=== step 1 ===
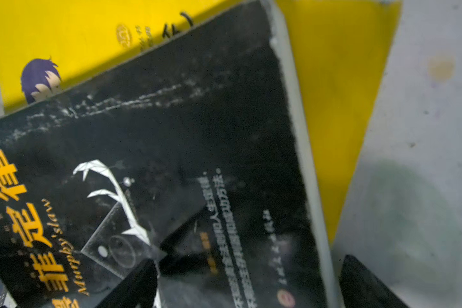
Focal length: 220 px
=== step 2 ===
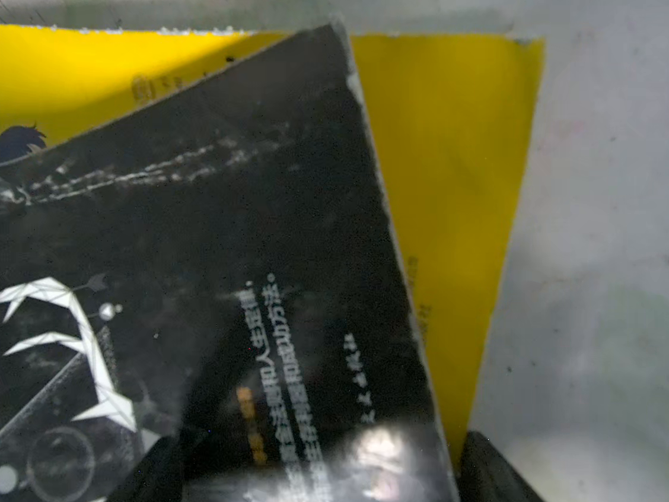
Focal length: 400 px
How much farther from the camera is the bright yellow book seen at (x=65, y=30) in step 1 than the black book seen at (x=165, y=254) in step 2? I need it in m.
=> 0.020 m
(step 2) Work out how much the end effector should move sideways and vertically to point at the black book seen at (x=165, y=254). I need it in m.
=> 0.031 m to the left, then 0.043 m up
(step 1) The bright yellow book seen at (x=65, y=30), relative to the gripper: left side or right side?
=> left
